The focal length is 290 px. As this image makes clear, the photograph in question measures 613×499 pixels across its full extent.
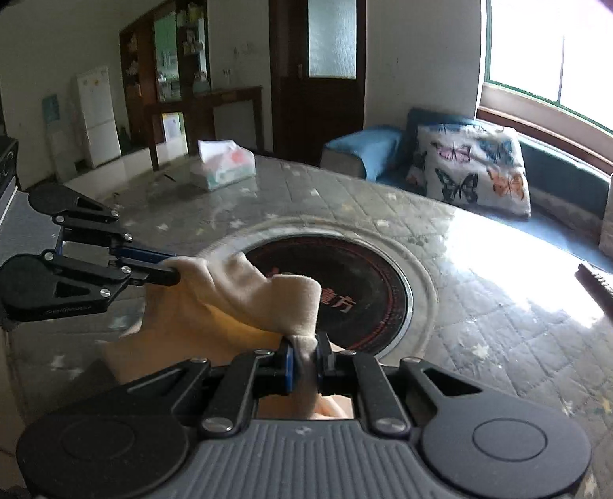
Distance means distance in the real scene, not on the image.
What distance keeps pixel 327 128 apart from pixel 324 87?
36.5cm

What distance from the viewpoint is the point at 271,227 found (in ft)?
1.52

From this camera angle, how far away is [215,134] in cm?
286.1

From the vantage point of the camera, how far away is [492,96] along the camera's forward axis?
5.793 feet

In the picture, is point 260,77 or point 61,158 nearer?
point 260,77

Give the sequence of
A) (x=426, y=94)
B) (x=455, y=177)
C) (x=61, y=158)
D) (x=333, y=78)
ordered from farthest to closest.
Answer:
(x=61, y=158)
(x=333, y=78)
(x=426, y=94)
(x=455, y=177)

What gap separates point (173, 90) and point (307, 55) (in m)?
1.82

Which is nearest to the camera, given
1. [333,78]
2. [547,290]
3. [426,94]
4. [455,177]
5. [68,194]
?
[68,194]

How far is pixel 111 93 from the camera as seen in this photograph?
3269 millimetres

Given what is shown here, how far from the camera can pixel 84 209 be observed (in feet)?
0.67

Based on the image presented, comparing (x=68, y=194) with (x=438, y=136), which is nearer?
(x=68, y=194)

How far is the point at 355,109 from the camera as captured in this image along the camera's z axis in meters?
2.02

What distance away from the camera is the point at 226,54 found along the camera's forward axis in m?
2.28

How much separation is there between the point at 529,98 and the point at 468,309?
2.37 metres

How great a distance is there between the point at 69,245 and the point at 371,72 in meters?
2.02

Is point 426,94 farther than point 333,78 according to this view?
No

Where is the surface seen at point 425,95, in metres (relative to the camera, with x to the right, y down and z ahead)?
(0.775, -1.019, 1.635)

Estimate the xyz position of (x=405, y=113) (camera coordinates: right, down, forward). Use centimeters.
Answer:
(66.7, -92.5, 177.0)

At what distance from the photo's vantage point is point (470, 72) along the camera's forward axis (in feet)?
4.56

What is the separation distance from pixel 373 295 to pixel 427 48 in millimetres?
1896

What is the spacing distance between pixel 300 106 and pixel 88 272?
2.56 meters

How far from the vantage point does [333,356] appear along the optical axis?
0.338 ft

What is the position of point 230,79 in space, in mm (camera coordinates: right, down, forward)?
(-705, -1625, 2395)
